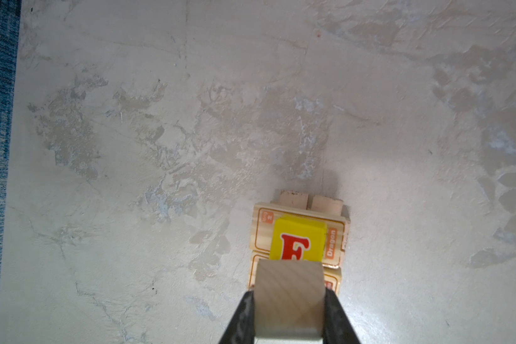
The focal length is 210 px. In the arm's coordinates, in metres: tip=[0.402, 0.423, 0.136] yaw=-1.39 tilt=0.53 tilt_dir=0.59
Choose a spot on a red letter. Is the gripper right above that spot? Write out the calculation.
Red letter: pixel (298, 239)
Spot straight below the gripper: (285, 306)
Gap right in the image ≈ 0.001 m
Gap up in the image ≈ 0.023 m
Image right, in the arm's axes = (cos(yaw), sin(yaw)) = (cos(-1.39), sin(-1.39)) = (0.180, -0.984)
Image up, in the arm's axes = (-sin(yaw), cos(yaw)) = (0.984, 0.180)
Move = gap right × image right + gap up × image up = 0.001 × (0.180, -0.984) + 0.023 × (0.984, 0.180) = (0.023, 0.003) m
New position = tip + move = (0.402, 0.423) + (0.023, 0.003) = (0.425, 0.426) m
Length of the move = √(0.023² + 0.003²) = 0.023 m
Lined up (within 0.02 m)? 0.023 ≥ 0.02, so no
